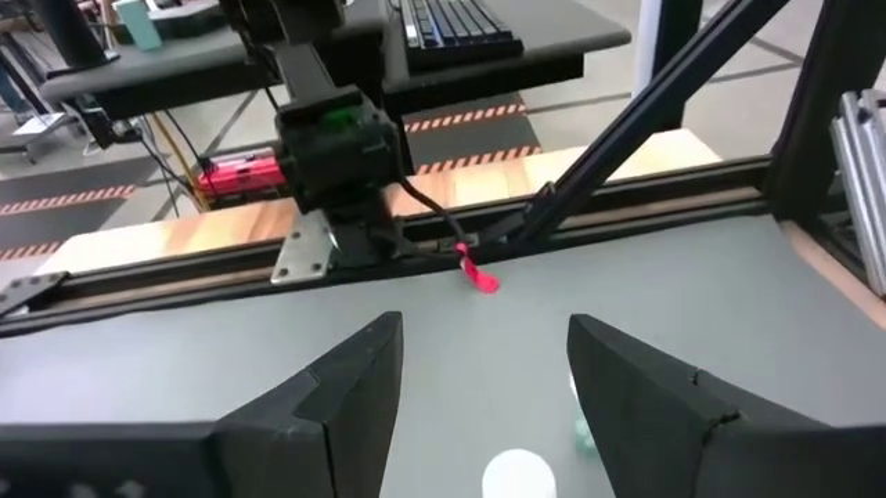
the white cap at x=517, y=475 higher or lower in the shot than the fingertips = lower
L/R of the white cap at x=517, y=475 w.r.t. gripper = right
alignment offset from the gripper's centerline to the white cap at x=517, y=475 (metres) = 0.020 to the right; 0.099 down
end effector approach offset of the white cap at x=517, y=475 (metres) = 0.050
